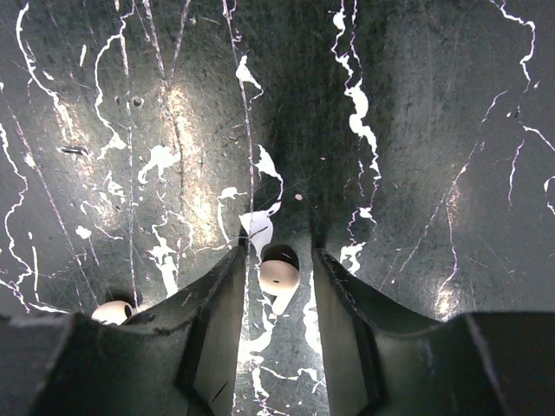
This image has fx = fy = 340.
* **more remote of the spot at x=24, y=199 and the spot at x=329, y=68:** spot at x=24, y=199
* **the spot at x=327, y=166 distance from viewpoint (meters):** 0.132
* **depth of the spot at x=49, y=113 (meters):** 0.128
* **distance between the spot at x=367, y=236 and the spot at x=24, y=199 (meters):** 0.150
